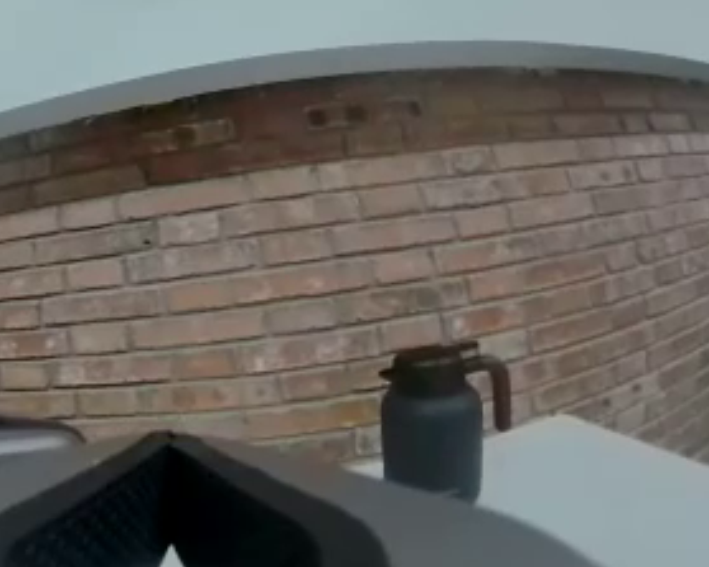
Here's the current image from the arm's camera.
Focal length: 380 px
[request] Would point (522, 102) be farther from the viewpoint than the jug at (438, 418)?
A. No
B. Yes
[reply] B. Yes
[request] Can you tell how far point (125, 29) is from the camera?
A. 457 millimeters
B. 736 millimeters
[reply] A. 457 millimeters
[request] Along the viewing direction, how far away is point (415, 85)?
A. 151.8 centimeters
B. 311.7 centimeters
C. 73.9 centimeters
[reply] C. 73.9 centimeters
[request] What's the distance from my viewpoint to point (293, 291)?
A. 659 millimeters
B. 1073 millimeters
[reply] A. 659 millimeters
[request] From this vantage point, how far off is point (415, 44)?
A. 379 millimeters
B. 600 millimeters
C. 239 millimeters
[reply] B. 600 millimeters
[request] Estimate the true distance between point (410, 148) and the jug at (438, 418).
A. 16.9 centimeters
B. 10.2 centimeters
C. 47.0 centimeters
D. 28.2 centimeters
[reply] C. 47.0 centimeters
